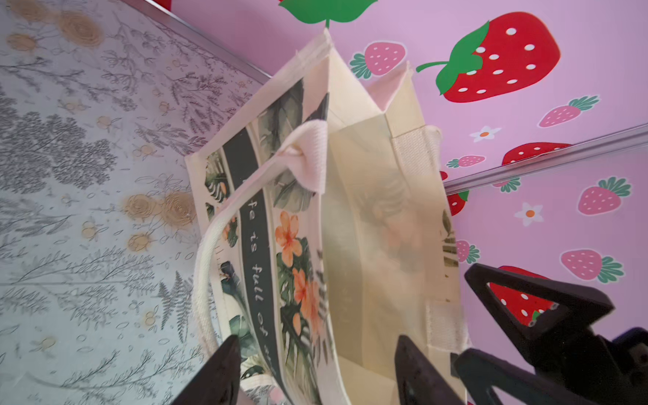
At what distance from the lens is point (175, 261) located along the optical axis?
0.299 meters

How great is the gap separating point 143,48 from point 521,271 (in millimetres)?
904

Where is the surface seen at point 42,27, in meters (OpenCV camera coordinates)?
(-0.305, -0.179, 0.264)

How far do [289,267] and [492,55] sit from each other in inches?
18.62

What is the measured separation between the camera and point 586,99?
49.3cm

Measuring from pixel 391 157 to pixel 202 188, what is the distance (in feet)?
0.803

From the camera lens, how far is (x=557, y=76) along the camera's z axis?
17.64 inches

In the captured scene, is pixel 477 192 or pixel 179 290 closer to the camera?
pixel 179 290

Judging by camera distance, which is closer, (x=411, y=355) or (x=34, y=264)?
(x=411, y=355)

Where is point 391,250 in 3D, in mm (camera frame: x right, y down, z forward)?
(71, 49, 266)

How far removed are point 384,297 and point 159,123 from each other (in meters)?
0.342

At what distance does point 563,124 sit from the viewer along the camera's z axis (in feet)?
1.842

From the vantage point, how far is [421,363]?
0.076m

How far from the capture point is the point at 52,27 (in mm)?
269

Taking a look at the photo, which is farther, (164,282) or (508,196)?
(508,196)

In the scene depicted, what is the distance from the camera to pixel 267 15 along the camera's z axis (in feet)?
1.203

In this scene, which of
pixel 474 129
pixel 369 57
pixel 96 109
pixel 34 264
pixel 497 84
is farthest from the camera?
pixel 474 129

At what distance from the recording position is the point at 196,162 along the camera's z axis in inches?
12.95

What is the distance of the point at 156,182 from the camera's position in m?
0.303

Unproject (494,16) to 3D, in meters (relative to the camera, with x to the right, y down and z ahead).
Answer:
(0.244, -0.249, 0.360)

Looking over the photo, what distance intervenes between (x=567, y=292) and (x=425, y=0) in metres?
0.361

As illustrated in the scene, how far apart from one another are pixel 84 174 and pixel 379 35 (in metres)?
0.424

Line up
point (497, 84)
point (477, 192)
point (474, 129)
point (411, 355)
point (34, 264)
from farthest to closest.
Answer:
point (477, 192)
point (474, 129)
point (497, 84)
point (34, 264)
point (411, 355)
